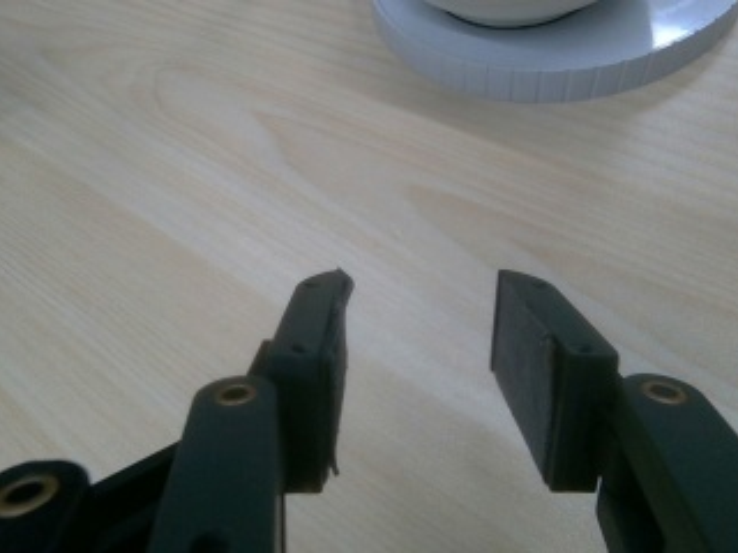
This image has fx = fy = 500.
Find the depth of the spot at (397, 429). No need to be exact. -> 15 cm, roughly.
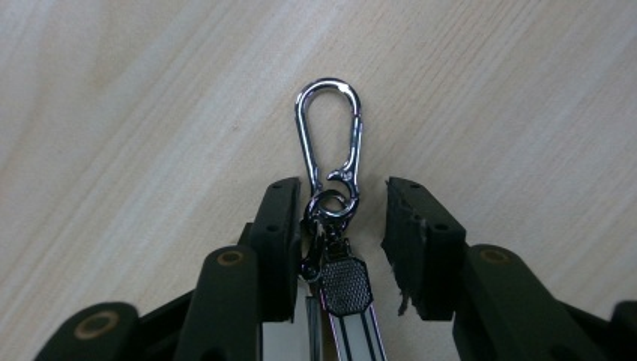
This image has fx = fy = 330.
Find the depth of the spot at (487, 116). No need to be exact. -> 11 cm, roughly.
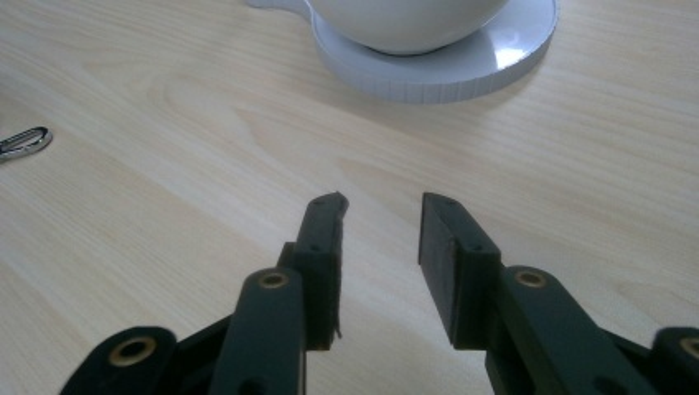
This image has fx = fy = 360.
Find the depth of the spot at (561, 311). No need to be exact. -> 6 cm, roughly.
